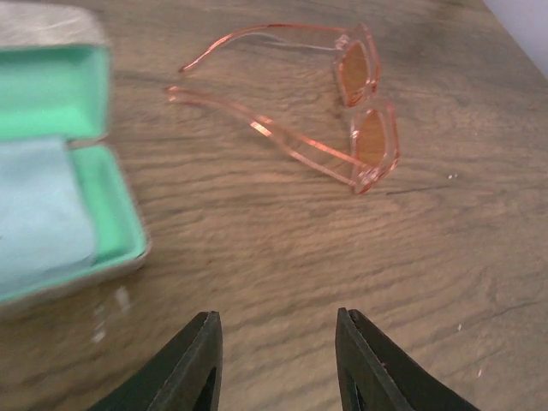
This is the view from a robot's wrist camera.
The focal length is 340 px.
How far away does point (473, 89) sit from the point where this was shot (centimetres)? 39.3 cm.
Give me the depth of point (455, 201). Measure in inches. 11.0 in.
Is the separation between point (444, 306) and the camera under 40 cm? Yes.
